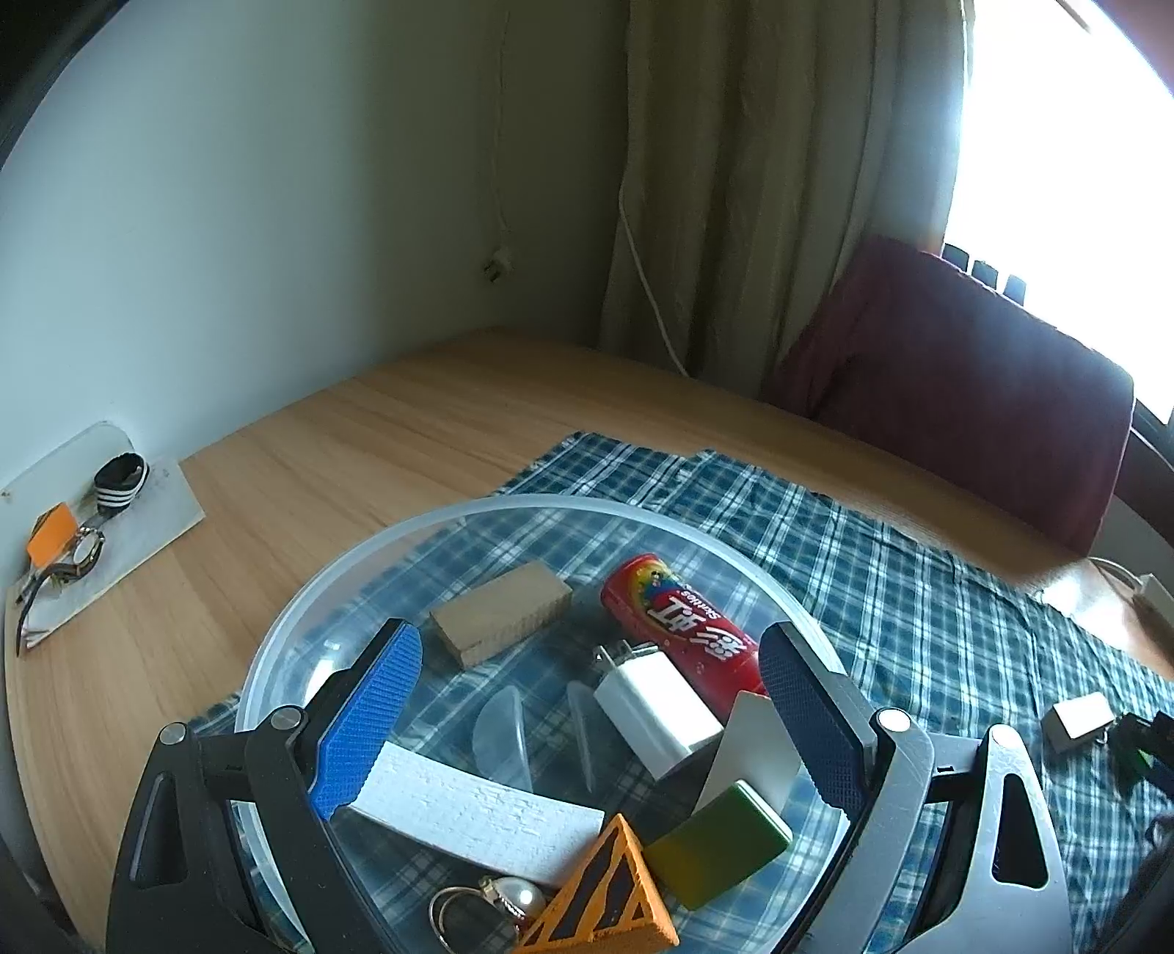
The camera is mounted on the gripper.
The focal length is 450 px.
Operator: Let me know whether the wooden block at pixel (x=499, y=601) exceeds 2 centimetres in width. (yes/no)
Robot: Yes
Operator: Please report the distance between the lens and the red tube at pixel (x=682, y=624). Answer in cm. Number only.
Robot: 17.0
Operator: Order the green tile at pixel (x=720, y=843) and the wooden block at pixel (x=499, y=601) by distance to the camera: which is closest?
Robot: green tile
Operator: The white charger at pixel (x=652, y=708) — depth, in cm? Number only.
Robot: 13.9
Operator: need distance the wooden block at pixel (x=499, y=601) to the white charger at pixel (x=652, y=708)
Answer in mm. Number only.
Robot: 82
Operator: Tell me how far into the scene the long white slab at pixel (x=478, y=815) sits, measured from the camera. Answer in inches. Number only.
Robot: 4.4
